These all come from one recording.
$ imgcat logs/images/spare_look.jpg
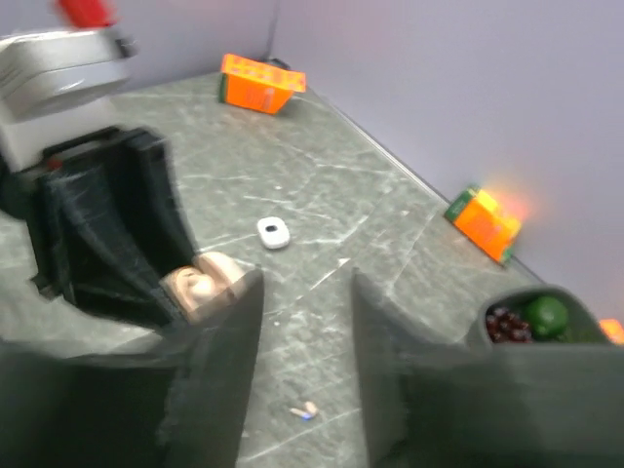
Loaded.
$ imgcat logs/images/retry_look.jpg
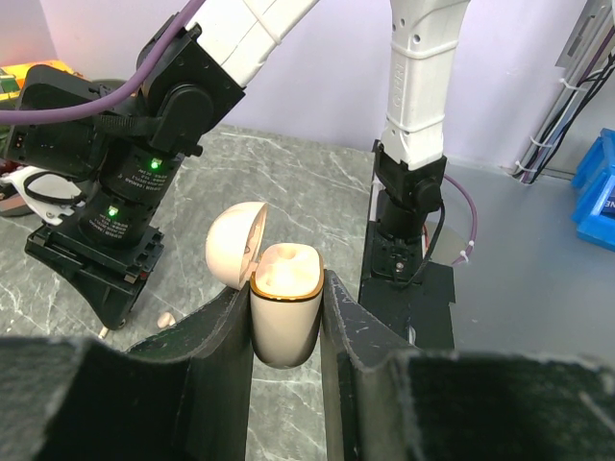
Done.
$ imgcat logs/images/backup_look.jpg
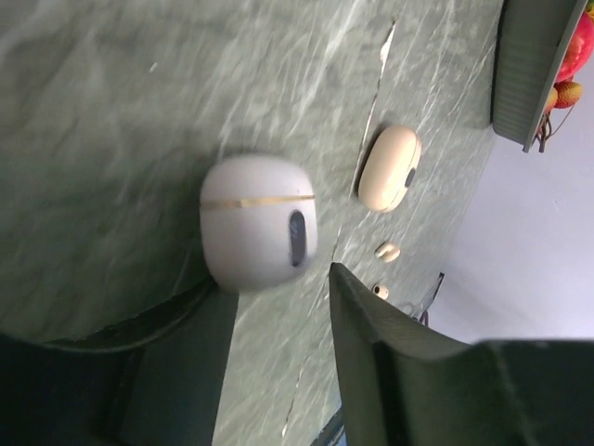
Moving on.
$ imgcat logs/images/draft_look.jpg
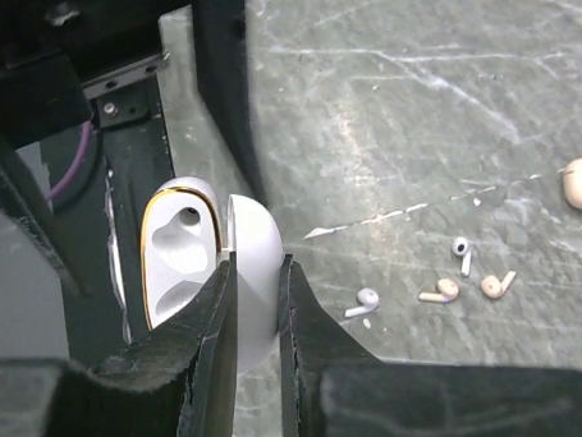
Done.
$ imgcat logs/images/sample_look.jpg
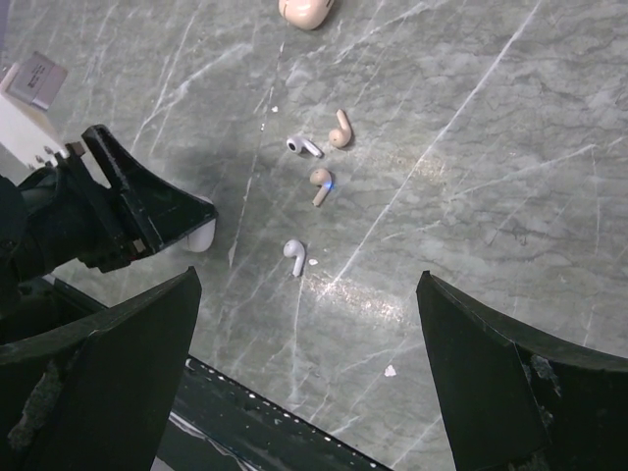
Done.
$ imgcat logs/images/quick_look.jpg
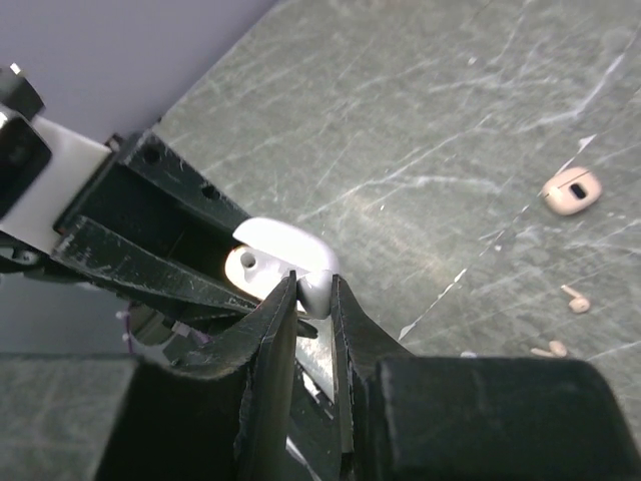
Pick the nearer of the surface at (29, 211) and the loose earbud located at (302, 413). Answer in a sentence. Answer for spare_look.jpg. Measured from the camera, the closer of the surface at (29, 211) and the loose earbud located at (302, 413) is the surface at (29, 211).
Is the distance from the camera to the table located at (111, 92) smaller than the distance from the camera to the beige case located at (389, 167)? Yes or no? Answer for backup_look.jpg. yes
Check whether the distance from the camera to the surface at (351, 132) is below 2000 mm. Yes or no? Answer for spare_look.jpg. yes
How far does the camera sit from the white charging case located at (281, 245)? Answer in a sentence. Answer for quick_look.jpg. Relative to the camera, the white charging case located at (281, 245) sits at a depth of 180 mm.
